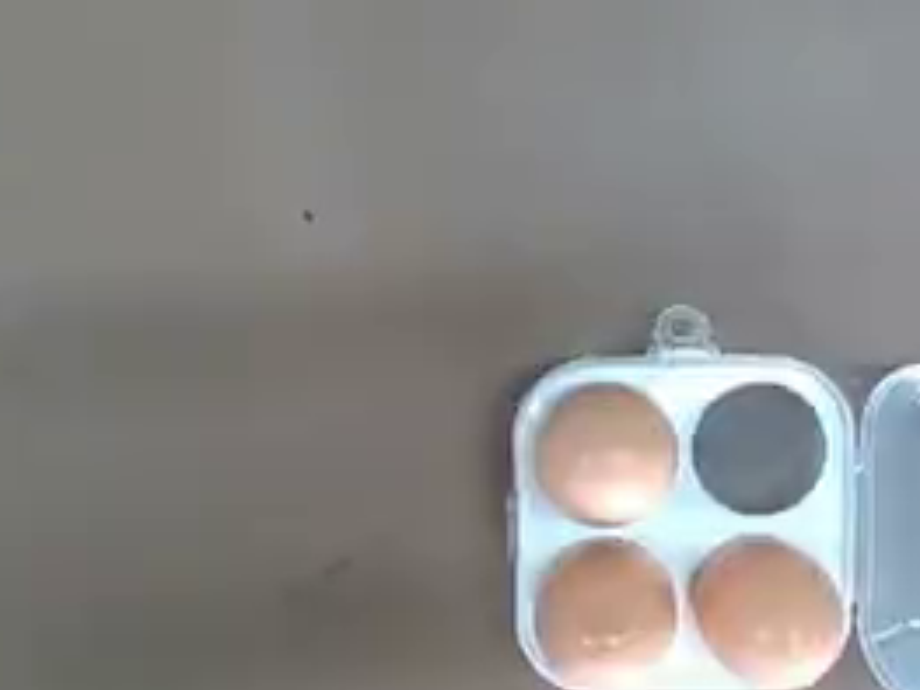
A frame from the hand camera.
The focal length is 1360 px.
The camera sees the brown egg at pixel (767, 607) at a depth of 40 centimetres.
The real width of the brown egg at pixel (767, 607) is roughly 5 centimetres.
